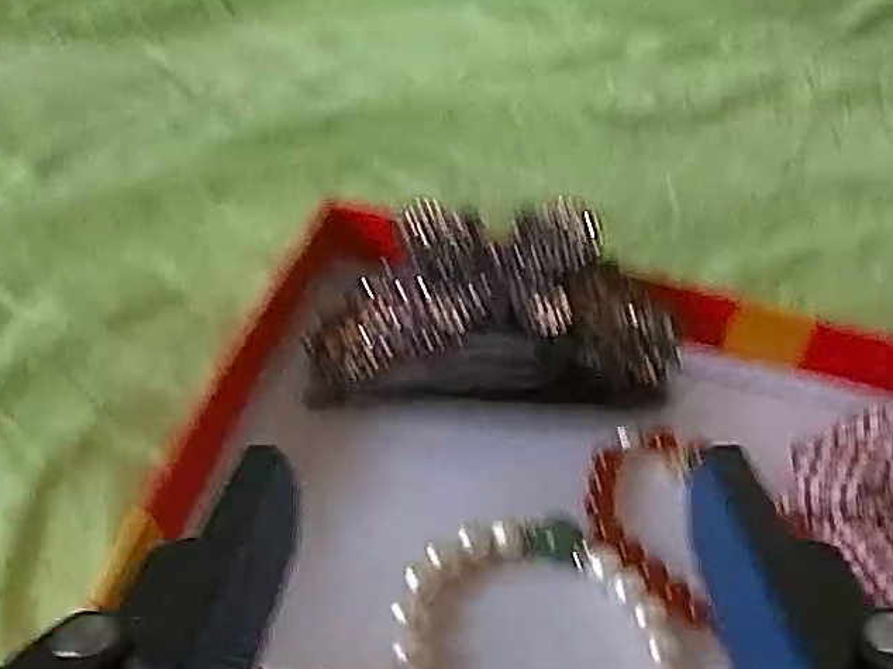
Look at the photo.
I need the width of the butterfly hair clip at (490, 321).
4.6cm

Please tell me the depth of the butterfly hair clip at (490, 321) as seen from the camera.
20.4cm

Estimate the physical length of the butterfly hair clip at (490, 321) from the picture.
9.1cm

